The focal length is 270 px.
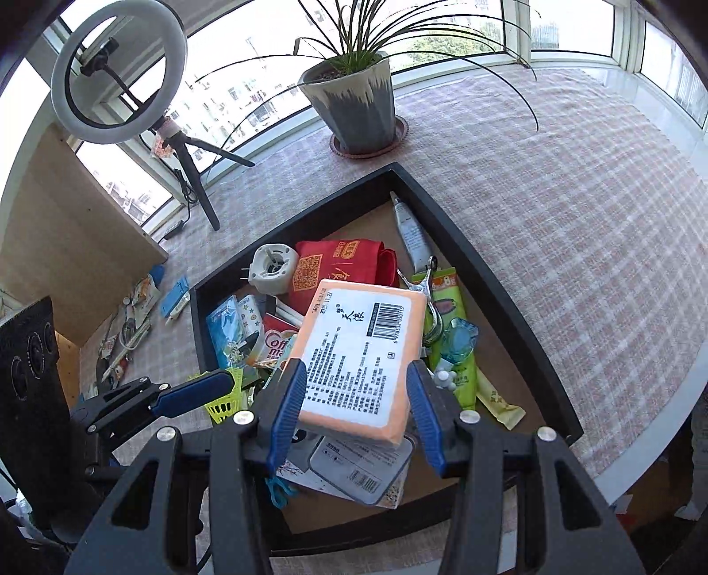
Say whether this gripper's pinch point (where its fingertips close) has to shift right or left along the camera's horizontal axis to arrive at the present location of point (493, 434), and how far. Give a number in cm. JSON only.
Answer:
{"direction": "right", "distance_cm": 4.0}

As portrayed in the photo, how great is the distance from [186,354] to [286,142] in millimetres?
433

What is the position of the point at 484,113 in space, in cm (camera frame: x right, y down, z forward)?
(23.3, -33.0, 37.1)

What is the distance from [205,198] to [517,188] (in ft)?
1.580

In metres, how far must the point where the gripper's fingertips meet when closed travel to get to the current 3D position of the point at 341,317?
0.068

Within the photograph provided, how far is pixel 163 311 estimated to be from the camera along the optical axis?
1.342 feet

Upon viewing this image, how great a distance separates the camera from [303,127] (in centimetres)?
47.9

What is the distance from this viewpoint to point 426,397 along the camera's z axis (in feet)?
0.295

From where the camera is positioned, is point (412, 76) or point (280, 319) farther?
point (412, 76)

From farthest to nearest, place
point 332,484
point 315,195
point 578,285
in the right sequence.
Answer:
point 315,195 > point 578,285 > point 332,484

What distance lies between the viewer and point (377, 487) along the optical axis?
17.5 centimetres

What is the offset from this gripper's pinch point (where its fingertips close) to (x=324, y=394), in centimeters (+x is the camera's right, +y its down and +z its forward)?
(-2.0, 2.6, 3.6)

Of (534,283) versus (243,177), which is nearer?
(534,283)

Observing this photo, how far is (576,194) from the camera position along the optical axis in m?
0.271

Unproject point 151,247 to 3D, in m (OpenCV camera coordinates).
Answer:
(-0.382, -0.093, 0.407)

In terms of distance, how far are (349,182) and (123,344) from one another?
53.2cm

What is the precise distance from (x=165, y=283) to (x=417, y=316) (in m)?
0.483

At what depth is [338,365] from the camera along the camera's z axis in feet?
0.572

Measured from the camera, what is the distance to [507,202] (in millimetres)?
299

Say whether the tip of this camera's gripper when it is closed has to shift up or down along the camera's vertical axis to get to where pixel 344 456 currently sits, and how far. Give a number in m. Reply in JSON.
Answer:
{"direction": "down", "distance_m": 0.092}

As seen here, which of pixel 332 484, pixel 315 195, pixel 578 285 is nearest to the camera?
pixel 332 484

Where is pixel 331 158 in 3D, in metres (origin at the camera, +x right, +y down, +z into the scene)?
(-0.039, -0.231, 0.417)

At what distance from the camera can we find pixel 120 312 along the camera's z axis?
1.493 feet

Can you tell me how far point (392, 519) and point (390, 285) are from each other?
239 millimetres

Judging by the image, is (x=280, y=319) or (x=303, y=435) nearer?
(x=303, y=435)

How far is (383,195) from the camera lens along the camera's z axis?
334mm

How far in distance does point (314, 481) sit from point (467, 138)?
0.496 metres
